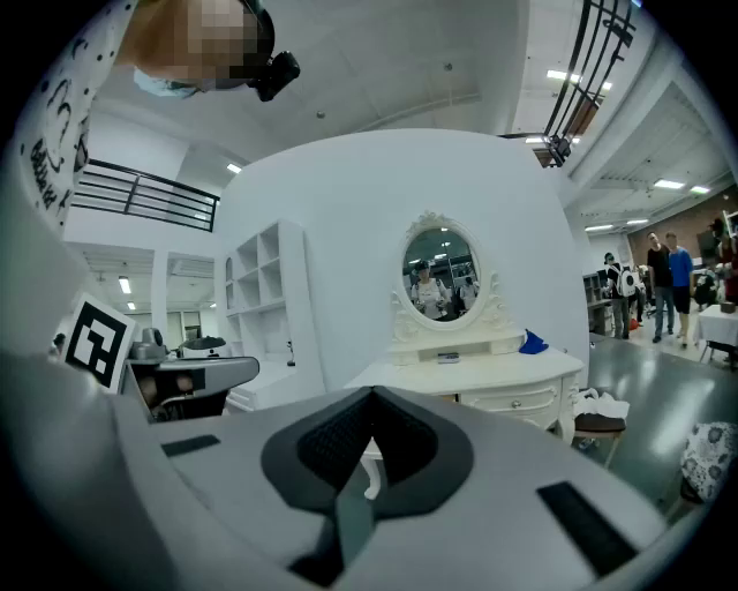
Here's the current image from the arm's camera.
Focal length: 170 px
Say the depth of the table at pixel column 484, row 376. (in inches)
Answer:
22.6 inches.
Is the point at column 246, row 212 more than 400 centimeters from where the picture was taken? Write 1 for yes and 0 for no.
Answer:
0
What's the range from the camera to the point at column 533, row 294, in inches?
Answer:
30.0 inches.
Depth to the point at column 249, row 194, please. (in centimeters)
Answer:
187.2 centimeters.
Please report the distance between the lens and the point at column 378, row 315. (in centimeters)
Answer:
112.6 centimeters.
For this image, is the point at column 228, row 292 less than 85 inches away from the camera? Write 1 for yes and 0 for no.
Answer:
1
